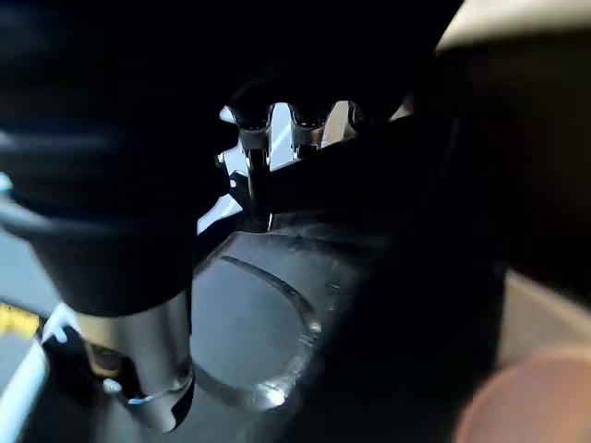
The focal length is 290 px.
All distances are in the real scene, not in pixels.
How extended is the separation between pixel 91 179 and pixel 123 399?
68 millimetres

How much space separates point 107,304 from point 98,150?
1.39 inches

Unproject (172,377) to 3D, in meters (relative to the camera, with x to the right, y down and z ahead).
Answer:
(-0.032, 0.041, 0.085)

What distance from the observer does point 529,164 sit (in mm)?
120

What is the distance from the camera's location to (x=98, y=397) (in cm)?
14.9

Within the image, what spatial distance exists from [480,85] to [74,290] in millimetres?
147

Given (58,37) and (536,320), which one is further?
(536,320)

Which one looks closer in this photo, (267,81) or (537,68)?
(267,81)

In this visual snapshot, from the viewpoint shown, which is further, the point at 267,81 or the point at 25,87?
the point at 267,81

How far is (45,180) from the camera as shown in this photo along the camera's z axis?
0.151ft

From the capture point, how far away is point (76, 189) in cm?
4.7

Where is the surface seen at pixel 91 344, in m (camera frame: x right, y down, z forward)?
(-0.047, 0.027, 0.072)

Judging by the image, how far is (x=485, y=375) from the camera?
12.9 cm

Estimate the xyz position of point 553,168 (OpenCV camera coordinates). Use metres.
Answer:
(0.108, -0.027, 0.115)

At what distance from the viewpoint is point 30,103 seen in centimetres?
4.0

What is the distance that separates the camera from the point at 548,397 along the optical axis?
117 mm

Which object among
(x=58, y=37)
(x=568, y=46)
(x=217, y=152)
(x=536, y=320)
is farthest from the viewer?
(x=536, y=320)

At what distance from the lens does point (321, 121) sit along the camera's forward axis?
121mm

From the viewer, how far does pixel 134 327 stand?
0.229 ft

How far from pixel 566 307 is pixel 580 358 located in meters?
0.020

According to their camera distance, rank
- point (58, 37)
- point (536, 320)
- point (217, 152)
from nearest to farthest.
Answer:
point (58, 37) → point (217, 152) → point (536, 320)

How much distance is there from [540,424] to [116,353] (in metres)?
0.158
